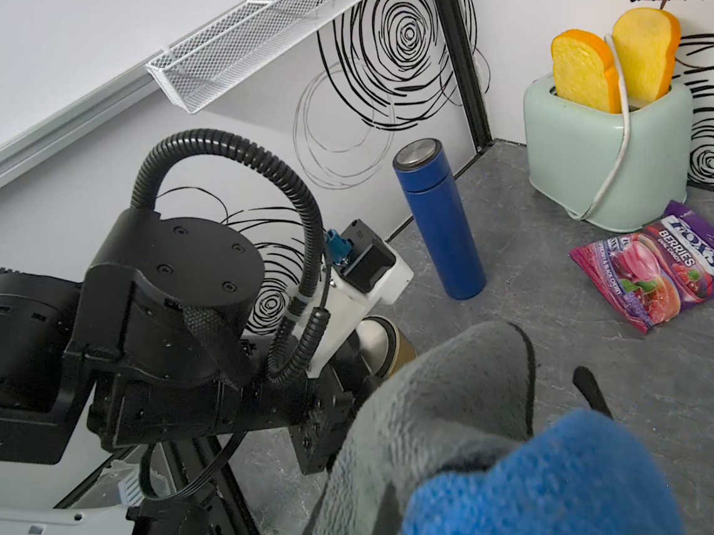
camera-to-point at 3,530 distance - 35 centimeters.
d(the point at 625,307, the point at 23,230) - 71 centimeters.
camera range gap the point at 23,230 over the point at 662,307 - 12 centimeters.
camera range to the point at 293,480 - 54 centimeters.
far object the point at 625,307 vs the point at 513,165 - The point at 513,165.
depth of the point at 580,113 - 49 centimeters.
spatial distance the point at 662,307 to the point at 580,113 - 24 centimeters.
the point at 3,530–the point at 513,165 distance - 77 centimeters.
